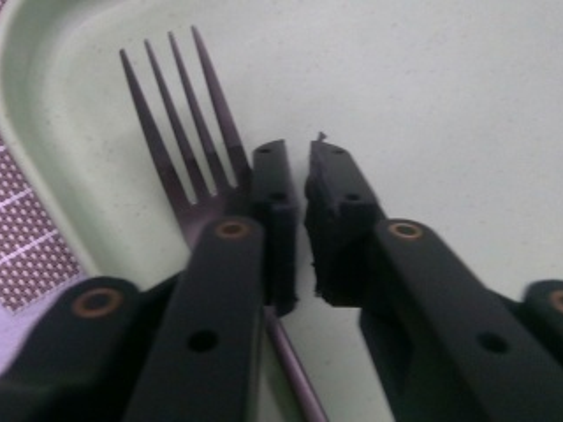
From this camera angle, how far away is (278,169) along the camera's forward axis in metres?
0.091

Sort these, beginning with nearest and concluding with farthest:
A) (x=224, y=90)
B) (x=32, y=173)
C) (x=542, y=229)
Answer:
(x=32, y=173) → (x=224, y=90) → (x=542, y=229)

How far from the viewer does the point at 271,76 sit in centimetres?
11.0

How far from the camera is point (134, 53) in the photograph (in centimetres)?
10.1

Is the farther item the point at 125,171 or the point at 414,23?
the point at 414,23

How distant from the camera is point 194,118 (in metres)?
0.103

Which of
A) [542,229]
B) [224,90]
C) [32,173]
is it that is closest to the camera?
[32,173]

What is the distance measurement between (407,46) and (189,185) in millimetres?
80

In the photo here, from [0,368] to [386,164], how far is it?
0.388 feet

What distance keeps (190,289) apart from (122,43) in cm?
7.5

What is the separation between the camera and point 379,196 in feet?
0.381

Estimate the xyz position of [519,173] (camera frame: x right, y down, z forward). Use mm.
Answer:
(79, -13, 129)

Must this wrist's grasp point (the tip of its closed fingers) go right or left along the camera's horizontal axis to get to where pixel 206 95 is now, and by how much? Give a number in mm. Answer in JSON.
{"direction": "left", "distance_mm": 22}

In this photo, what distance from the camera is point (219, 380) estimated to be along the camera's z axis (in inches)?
1.85

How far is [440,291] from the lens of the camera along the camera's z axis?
0.062 metres

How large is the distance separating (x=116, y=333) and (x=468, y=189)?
0.111 metres

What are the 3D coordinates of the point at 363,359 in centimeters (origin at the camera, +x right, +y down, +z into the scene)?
(2.4, 4.4, 11.3)

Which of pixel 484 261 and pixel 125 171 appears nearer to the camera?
pixel 125 171

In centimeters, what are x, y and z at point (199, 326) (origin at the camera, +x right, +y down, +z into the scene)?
(-1.2, 1.7, 5.5)

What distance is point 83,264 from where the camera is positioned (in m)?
0.086

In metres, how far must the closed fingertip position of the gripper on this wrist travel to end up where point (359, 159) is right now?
0.025

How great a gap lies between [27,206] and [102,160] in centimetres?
2.3

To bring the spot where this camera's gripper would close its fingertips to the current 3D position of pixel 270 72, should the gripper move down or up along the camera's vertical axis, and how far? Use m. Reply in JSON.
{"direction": "up", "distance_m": 0.035}

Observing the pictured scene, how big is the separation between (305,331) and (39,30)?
10.5cm

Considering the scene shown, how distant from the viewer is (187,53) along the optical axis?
104 millimetres

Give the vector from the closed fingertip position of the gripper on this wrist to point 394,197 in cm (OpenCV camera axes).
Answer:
(3.3, 0.1, 1.0)

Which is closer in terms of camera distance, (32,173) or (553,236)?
(32,173)
